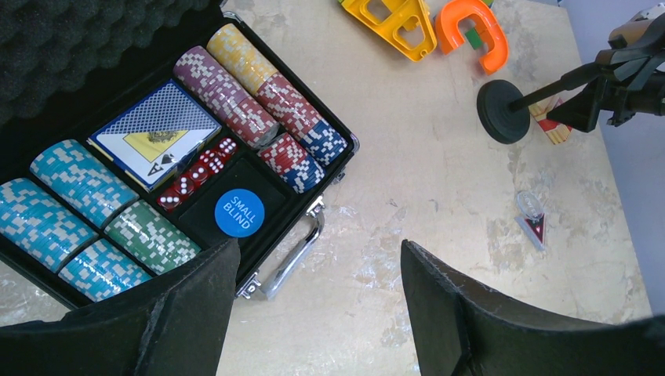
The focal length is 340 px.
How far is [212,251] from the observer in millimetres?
121

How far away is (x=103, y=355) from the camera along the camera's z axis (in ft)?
0.195

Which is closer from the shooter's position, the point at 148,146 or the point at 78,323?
the point at 78,323

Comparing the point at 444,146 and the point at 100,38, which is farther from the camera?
the point at 444,146

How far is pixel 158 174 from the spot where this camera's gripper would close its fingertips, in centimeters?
21.8

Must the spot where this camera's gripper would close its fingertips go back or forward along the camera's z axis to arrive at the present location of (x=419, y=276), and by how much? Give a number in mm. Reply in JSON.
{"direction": "back", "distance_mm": 31}

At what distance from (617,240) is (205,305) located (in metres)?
0.792

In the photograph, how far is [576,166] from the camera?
2.066 ft

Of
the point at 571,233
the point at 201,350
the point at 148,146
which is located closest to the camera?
the point at 201,350

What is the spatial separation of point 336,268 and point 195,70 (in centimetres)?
25.5

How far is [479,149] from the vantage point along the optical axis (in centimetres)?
52.7

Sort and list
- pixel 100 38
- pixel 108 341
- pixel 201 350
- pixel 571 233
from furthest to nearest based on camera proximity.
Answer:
pixel 571 233
pixel 100 38
pixel 201 350
pixel 108 341

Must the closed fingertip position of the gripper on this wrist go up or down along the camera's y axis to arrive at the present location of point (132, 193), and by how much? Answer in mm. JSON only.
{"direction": "up", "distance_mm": 22}

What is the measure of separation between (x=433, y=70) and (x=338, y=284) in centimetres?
35.1

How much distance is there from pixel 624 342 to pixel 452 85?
1.774ft

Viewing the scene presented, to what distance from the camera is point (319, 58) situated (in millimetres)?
433

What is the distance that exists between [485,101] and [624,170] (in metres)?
0.383

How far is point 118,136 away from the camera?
291 mm

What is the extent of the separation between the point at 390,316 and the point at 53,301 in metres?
0.335

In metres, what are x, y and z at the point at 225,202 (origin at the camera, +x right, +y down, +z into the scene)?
(-0.114, 0.012, 0.341)

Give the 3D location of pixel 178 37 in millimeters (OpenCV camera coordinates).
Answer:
(-153, -147, 320)

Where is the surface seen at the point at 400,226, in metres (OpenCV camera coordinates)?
(0.081, 0.047, 0.439)

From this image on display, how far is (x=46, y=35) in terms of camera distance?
0.731 feet

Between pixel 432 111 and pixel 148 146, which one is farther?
pixel 432 111

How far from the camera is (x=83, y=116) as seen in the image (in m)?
0.278

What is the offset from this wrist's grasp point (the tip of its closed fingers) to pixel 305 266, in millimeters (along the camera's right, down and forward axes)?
(-28, 60, 229)

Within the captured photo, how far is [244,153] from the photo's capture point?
347 mm
